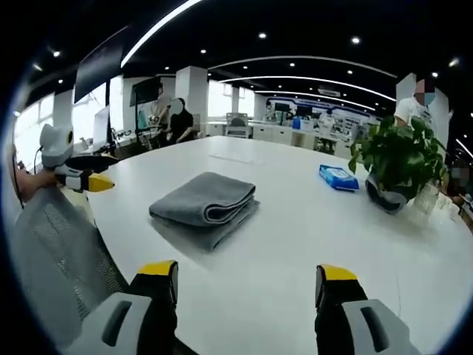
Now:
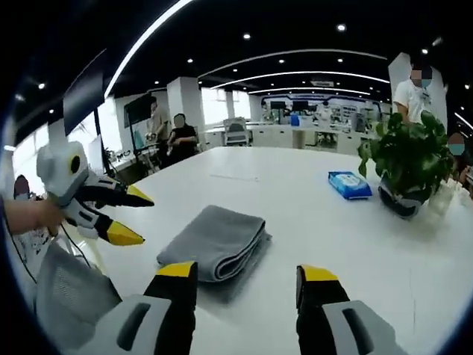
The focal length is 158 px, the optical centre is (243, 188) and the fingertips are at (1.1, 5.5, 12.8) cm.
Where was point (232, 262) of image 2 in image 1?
[221, 210]
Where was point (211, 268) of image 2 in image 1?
[201, 208]
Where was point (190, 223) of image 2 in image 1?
[185, 184]
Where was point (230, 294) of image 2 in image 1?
[214, 243]
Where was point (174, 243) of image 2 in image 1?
[168, 196]
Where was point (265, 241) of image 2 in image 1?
[254, 205]
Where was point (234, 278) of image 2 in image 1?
[220, 226]
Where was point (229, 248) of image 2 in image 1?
[219, 201]
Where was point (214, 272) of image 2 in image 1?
[203, 211]
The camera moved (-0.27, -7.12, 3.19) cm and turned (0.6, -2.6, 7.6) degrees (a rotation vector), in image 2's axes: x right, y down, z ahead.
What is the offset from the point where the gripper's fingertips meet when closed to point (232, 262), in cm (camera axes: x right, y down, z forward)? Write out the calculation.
In image 1: (221, 210)
Lens distortion: too large to triangulate
Estimated depth ≈ 23.1 cm
Right of the camera ≈ -1.6 cm
Down from the camera ≈ 11.7 cm
Offset = (right, down, depth) − fingertips = (-1.6, 11.7, 23.1) − (1.1, 5.5, 12.8) = (-2.7, 6.2, 10.3) cm
Between the fingers? no
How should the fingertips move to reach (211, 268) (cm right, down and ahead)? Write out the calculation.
In image 1: (201, 208)
Lens distortion: too large to triangulate
Estimated depth ≈ 19.5 cm
Right of the camera ≈ -4.4 cm
Down from the camera ≈ 11.1 cm
Offset = (right, down, depth) − fingertips = (-4.4, 11.1, 19.5) − (1.1, 5.5, 12.8) = (-5.5, 5.6, 6.7) cm
Between the fingers? no
